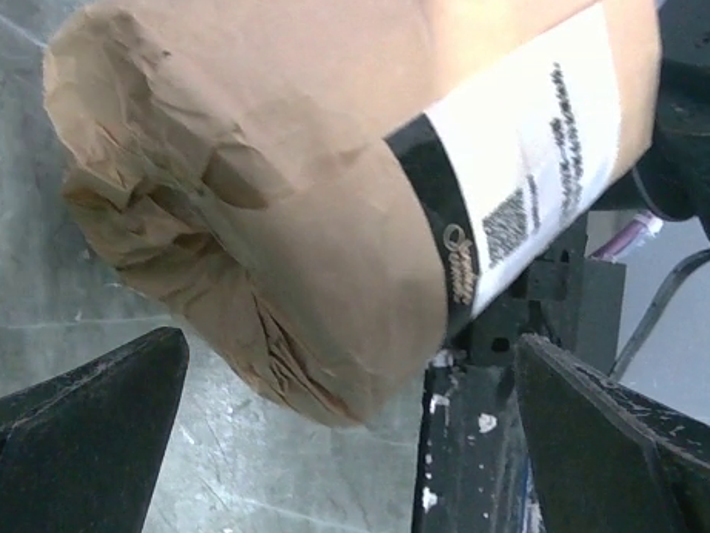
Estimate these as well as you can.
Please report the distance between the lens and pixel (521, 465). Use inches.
Around 10.9 inches
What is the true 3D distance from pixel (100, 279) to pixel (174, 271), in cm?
Around 3.6 centimeters
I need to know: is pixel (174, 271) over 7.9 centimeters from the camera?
Yep
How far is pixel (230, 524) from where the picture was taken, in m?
Around 0.204 meters
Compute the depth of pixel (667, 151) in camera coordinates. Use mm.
Around 168 millimeters
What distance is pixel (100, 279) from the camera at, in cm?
Around 17.8 centimeters
